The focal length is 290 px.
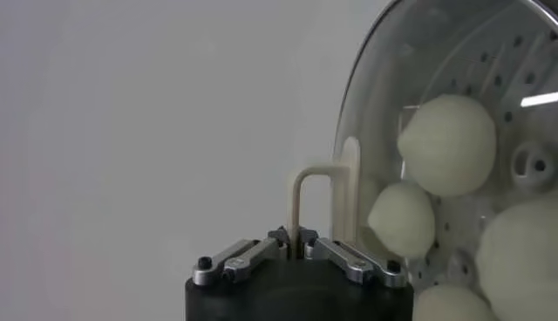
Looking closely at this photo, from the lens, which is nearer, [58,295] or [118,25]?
[118,25]

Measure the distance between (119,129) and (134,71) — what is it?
102 millimetres

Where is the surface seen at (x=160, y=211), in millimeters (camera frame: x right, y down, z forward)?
(-214, 89, 512)

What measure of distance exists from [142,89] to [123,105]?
4.4 centimetres

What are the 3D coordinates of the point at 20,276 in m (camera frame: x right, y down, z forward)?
(-0.460, 0.204, 0.504)

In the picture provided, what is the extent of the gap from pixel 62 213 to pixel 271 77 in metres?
0.434

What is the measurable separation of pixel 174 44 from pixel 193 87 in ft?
0.250

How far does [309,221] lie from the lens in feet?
1.730

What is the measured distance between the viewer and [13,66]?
0.465m

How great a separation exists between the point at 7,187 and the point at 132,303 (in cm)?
29.3

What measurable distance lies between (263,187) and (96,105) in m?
0.317

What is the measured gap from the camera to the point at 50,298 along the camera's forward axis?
1.669 feet

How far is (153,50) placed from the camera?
47.0cm

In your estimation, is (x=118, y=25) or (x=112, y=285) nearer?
(x=118, y=25)

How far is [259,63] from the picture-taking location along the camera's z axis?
0.478 metres

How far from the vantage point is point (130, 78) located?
47.5 cm

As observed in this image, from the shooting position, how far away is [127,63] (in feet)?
1.549

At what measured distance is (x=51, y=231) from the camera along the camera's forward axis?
49.9 cm

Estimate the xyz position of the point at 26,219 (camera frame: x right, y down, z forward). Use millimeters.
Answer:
(-442, 100, 494)

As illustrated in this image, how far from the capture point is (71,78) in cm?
47.2

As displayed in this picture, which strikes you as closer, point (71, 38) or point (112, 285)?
point (71, 38)
